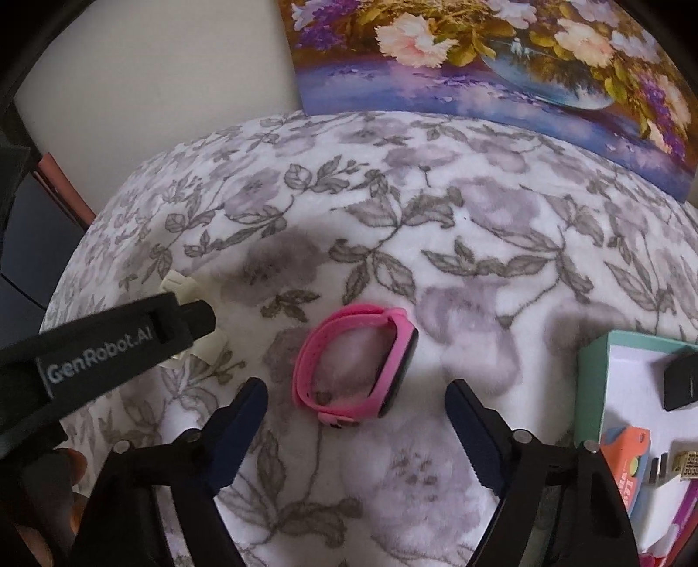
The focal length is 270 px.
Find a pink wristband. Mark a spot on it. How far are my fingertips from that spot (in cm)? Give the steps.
Where the fingertips would meet: at (355, 381), depth ≈ 12.9 cm
Pink wristband: at (354, 315), depth ≈ 12.9 cm
Ahead = object depth − fingertip depth = 12.9 − 12.9 = 0.0 cm
Right of the fingertips ≈ -0.1 cm
Down from the fingertips ≈ -3.2 cm
Distance = √(ahead² + right² + down²) = √(0.0² + (-0.1)² + (-3.2)²) = 3.2 cm
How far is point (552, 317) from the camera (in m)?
0.121
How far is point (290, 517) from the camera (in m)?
0.101
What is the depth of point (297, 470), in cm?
11.3
